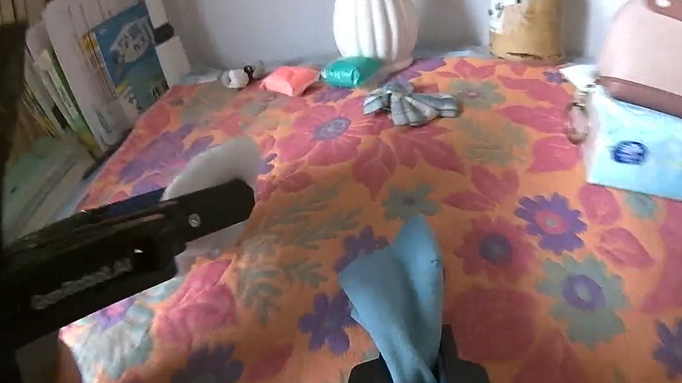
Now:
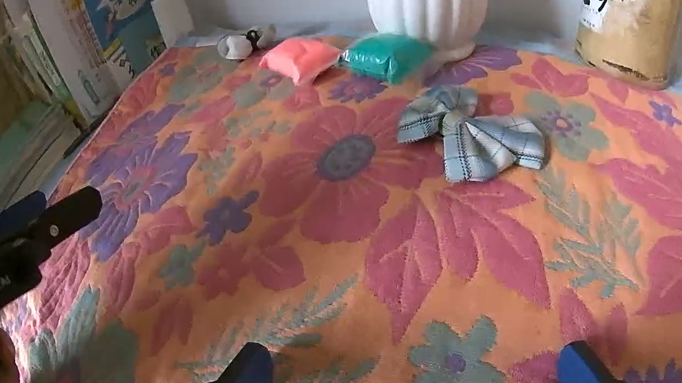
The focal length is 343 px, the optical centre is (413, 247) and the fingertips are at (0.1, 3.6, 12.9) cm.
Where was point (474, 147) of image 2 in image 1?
[410, 108]
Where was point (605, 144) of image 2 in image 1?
[503, 100]
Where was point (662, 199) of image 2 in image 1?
[545, 121]
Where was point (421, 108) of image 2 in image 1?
[376, 93]
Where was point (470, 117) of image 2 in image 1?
[408, 94]
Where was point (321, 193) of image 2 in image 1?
[319, 146]
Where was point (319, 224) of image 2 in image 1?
[320, 159]
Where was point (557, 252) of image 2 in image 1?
[469, 151]
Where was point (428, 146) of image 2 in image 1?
[383, 115]
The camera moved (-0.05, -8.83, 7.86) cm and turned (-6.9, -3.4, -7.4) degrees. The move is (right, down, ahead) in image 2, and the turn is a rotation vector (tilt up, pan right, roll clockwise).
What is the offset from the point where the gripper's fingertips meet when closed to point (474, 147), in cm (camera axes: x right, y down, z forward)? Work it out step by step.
Match in image 1: (410, 108)
Lens distortion: too large to triangulate
Depth ~ 15.7 cm
Right of the camera ~ 2.9 cm
Down from the camera ~ -4.8 cm
From the fingertips = (right, down, depth) - fingertips = (2.9, -4.8, 15.7) - (0.1, 3.6, 12.9) = (2.8, -8.4, 2.8) cm
Between the fingers? no
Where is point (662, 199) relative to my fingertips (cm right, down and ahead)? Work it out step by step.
Match in image 1: (545, 121)
Lens distortion: too large to triangulate
Depth ~ 14.8 cm
Right of the camera ~ 13.5 cm
Down from the camera ~ -2.6 cm
From the fingertips = (right, down, depth) - fingertips = (13.5, -2.6, 14.8) - (0.1, 3.6, 12.9) = (13.4, -6.2, 1.9) cm
Between the fingers? no
